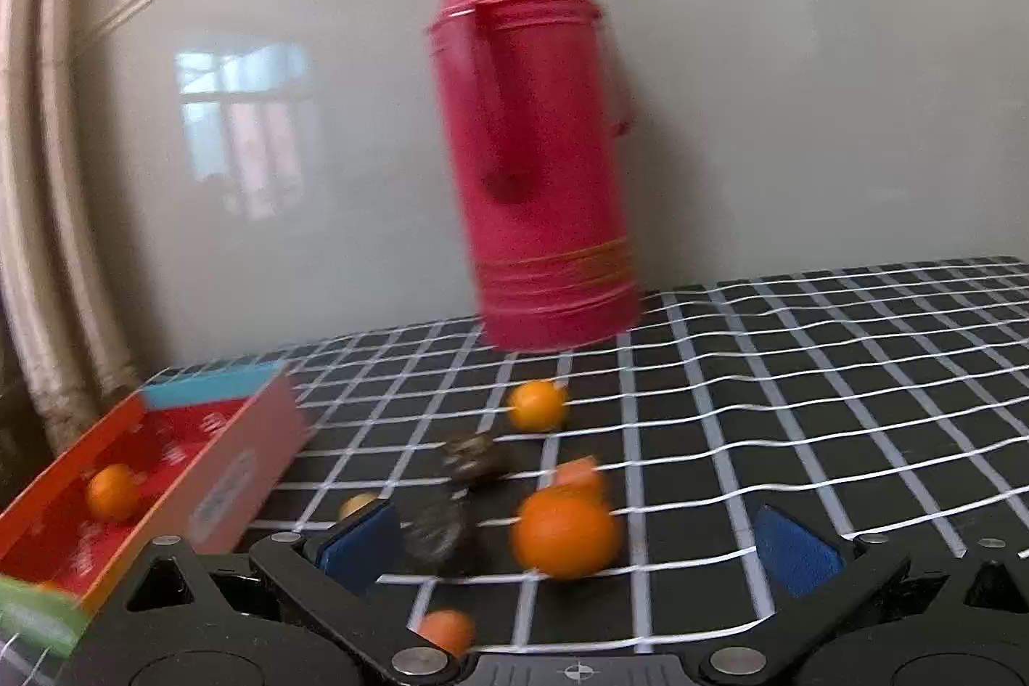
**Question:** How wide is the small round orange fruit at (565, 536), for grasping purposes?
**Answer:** Approx. 0.043 metres

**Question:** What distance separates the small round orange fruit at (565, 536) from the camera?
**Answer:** Approx. 0.204 metres

